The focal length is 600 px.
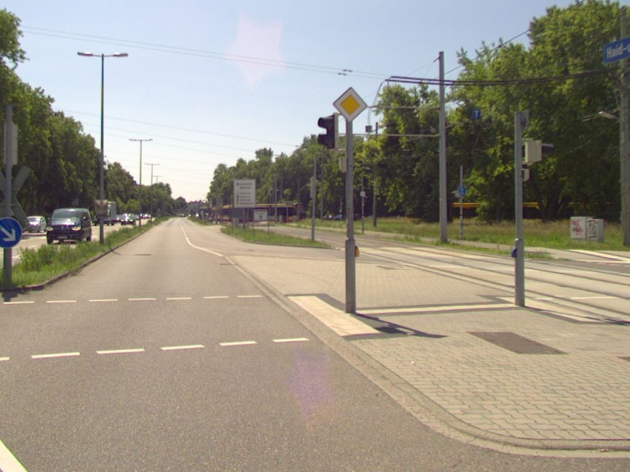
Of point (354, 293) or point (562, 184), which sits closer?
point (354, 293)

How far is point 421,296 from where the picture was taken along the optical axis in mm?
12212

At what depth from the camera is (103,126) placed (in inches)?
1016

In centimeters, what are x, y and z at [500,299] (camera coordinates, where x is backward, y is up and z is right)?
(-1240, -116, 349)

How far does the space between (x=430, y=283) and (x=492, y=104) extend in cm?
5413

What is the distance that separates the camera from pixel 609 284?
1602 centimetres

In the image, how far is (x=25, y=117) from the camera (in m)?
43.4

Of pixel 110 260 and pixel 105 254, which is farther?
pixel 105 254

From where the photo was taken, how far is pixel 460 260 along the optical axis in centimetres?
2373

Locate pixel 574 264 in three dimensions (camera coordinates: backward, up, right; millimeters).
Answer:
(-22402, -857, 8698)

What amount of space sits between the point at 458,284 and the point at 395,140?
45.9 metres

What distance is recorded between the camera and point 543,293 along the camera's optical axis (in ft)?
46.3

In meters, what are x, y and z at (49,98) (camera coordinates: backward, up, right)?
(-49.43, 11.80, -23.52)

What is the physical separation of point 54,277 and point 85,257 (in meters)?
6.35

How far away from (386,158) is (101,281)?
4779 centimetres

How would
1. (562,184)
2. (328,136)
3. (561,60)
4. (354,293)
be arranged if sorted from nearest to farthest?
(328,136)
(354,293)
(561,60)
(562,184)

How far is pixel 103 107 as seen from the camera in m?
25.8

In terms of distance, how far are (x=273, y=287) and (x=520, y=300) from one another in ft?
15.3

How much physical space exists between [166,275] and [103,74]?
582 inches

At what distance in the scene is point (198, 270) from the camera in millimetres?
16679

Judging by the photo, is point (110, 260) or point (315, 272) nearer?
point (315, 272)

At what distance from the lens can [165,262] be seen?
1894 centimetres

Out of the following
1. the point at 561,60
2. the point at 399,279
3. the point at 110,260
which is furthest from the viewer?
the point at 561,60
